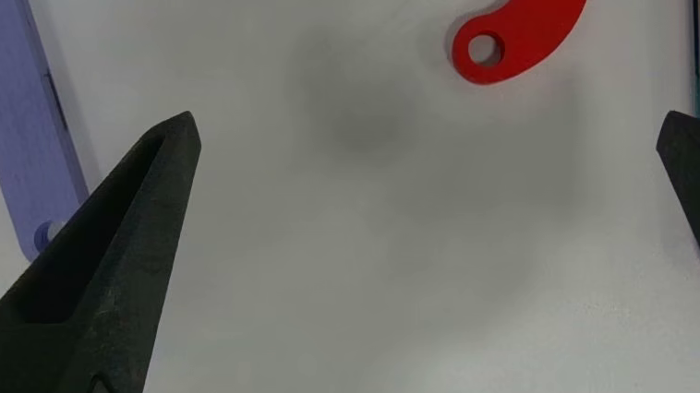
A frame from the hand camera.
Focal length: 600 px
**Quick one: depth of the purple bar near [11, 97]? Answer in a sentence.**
The camera is 15.6cm from the purple bar near [11, 97].

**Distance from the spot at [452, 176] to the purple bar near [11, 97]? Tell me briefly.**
About 11.7cm, straight-line.

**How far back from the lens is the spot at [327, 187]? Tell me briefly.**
Maybe 16.5cm.

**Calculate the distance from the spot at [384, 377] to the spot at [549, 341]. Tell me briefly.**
About 4.7cm, straight-line.

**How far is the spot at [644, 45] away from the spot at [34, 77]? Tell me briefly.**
Straight line: 16.5cm.

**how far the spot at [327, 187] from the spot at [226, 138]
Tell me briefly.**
About 3.0cm.

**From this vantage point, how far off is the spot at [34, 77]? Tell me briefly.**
15.5cm, roughly.

